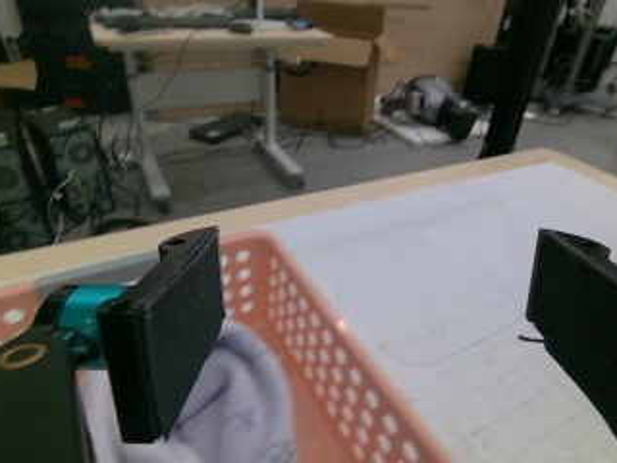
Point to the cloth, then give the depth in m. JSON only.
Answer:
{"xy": [245, 413], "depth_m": 0.220}

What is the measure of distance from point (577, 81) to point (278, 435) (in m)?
4.160

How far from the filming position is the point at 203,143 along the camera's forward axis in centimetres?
222.8

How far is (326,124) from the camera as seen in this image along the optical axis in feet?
8.099

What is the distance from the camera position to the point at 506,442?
26.1cm

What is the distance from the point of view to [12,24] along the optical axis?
83.64 inches

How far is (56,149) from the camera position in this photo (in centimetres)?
145.1

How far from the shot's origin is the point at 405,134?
7.865ft

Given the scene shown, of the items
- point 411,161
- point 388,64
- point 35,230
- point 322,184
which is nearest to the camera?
point 35,230

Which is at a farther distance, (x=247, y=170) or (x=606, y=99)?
(x=606, y=99)

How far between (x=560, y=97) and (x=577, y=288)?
12.417ft

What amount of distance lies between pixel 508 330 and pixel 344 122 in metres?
2.207

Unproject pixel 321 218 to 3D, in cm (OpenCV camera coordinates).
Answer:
(1.5, -1.4, 47.8)

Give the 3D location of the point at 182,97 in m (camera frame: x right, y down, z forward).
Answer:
(-0.562, -0.601, 1.912)

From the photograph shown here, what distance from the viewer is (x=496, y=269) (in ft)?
1.351

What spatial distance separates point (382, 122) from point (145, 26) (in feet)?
4.942

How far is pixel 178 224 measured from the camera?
47.2 cm

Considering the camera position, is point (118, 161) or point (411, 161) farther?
point (411, 161)
